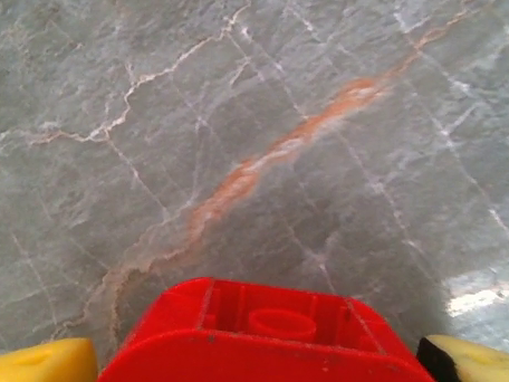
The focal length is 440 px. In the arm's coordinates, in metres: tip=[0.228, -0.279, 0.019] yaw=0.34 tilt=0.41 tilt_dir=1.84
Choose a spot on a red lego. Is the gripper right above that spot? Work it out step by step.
Red lego: pixel (238, 369)
Spot straight below the gripper: (248, 360)
Gap right in the picture ≈ -0.002 m
Gap up in the picture ≈ 0.011 m (measured parallel to the ground, though from here the point appears below the landing spot)
Picture right, in the arm's axes = (cos(yaw), sin(yaw)) = (cos(0.34), sin(0.34)) = (0.943, 0.333)
Picture up, in the arm's axes = (-sin(yaw), cos(yaw)) = (-0.333, 0.943)
Move = gap right * picture right + gap up * picture up = -0.002 * (0.943, 0.333) + 0.011 * (-0.333, 0.943) = (-0.006, 0.010) m
Target = tip + move = (0.228, -0.279) + (-0.006, 0.010) = (0.222, -0.269) m
Distance to move = sqrt((-0.006)^2 + 0.010^2) = 0.012 m
Lined up (within 0.02 m)? 0.012 < 0.02, so yes
